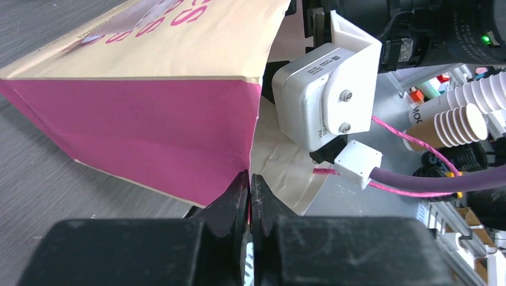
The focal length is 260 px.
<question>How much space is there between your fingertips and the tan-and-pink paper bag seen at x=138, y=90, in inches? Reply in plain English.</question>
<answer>approx 2.9 inches</answer>
